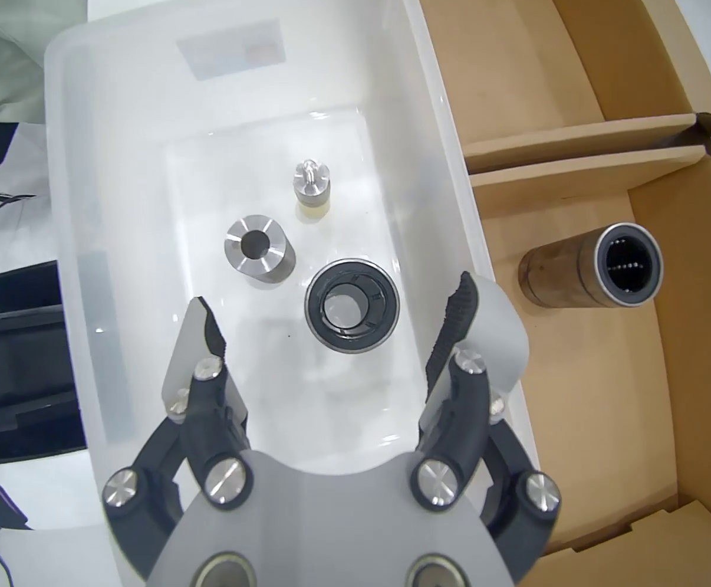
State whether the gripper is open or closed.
It is open.

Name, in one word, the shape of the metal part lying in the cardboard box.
Cylinder

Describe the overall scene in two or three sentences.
A gripper with two fingers reaches over a translucent white plastic bin that holds a few metal parts, including a dark-ringed cylindrical one. To the right is a brown cardboard box with dividers, with another metal cylinder lying in one of its compartments.

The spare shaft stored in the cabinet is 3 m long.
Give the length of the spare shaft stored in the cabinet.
The spare shaft is 3 m long.

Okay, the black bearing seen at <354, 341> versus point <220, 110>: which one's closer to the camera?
The black bearing seen at <354, 341>.

